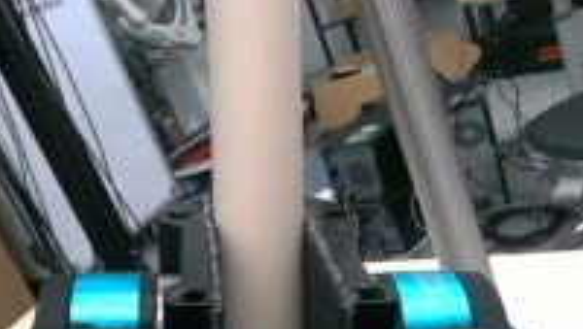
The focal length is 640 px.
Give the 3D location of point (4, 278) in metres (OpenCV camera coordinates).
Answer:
(-0.987, 0.387, 2.036)

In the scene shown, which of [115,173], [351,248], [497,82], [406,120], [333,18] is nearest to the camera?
[351,248]

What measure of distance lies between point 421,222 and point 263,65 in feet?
5.952

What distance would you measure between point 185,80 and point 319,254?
3.077 meters

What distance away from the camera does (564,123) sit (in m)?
1.226

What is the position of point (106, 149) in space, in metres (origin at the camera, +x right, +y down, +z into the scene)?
(-0.727, -0.059, 2.422)

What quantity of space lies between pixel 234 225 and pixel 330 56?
10.781 feet

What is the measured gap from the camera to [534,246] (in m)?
1.642

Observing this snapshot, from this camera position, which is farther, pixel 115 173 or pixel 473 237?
pixel 115 173

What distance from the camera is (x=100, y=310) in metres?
0.080

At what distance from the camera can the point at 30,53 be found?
1465 mm

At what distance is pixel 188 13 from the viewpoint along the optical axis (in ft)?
9.789

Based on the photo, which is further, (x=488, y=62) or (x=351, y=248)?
(x=488, y=62)

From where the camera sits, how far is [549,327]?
1.375ft

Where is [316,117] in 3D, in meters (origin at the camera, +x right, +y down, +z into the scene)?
(0.102, -0.217, 3.120)

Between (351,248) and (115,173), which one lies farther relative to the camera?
(115,173)

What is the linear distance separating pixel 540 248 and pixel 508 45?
141.4 centimetres

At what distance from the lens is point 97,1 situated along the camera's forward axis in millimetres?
2717

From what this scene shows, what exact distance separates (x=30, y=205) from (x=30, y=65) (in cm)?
35.2

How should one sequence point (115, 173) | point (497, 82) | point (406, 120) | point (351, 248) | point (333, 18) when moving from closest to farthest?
point (351, 248) → point (406, 120) → point (115, 173) → point (497, 82) → point (333, 18)

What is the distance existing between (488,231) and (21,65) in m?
1.274

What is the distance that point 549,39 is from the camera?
2750mm

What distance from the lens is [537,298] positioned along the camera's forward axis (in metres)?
0.449
